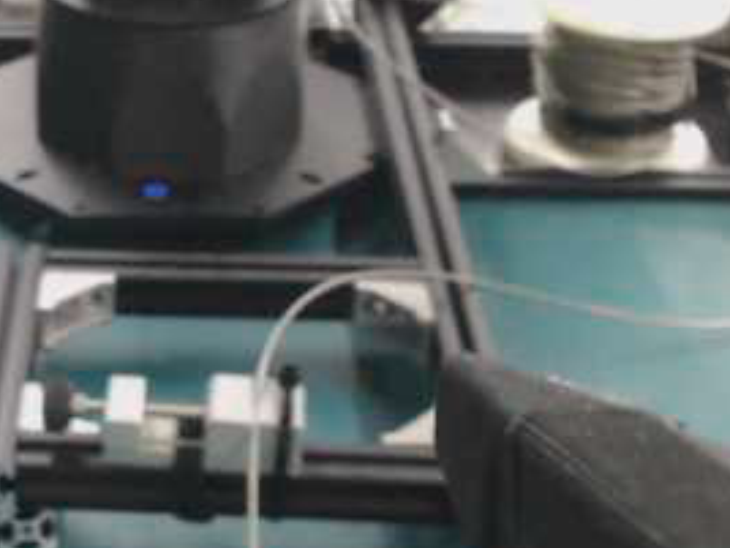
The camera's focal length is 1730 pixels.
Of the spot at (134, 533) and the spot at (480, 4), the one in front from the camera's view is the spot at (134, 533).
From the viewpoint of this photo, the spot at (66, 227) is 75.9 cm away.
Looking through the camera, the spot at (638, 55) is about 83.6 cm away.
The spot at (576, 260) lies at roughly 78.2 cm from the camera.
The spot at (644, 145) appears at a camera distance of 85.3 cm.
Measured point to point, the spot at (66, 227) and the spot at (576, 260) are 22.6 cm apart.
